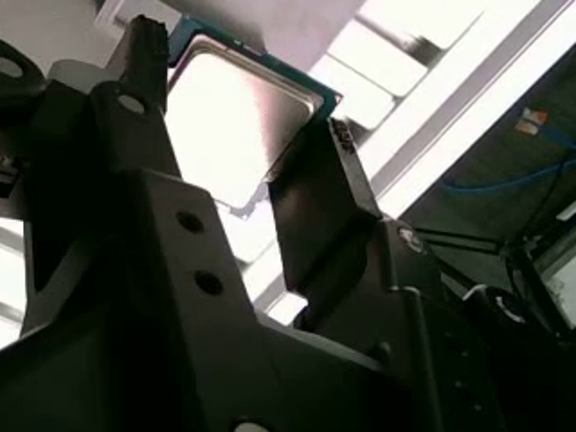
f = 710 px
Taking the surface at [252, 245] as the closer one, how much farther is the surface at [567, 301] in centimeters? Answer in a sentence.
The surface at [567, 301] sits deeper in the scene than the surface at [252, 245], by 109.3 centimeters.
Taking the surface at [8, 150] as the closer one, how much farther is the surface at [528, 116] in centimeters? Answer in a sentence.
The surface at [528, 116] sits deeper in the scene than the surface at [8, 150], by 121.8 centimeters.
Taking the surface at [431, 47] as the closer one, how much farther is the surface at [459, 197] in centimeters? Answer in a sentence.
The surface at [459, 197] sits deeper in the scene than the surface at [431, 47], by 116.5 centimeters.
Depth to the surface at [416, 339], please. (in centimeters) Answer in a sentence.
The surface at [416, 339] appears at a camera distance of 9.6 centimeters.
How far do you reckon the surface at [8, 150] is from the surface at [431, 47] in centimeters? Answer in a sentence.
The actual distance between the surface at [8, 150] and the surface at [431, 47] is close to 19.0 centimeters.
